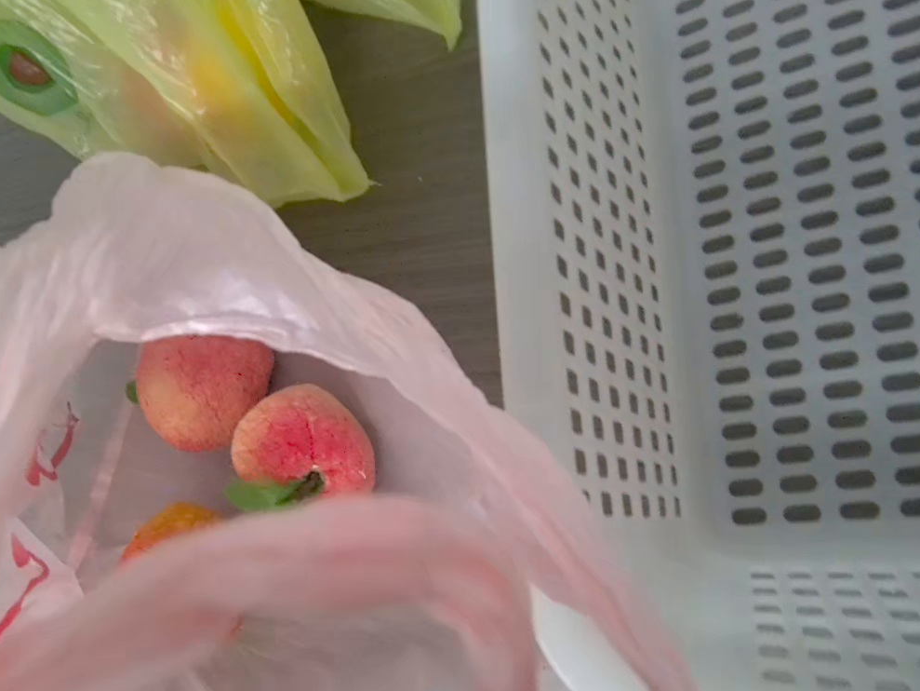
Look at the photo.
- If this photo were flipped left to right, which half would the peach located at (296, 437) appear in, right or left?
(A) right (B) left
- A
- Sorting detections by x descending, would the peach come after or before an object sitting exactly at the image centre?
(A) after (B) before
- A
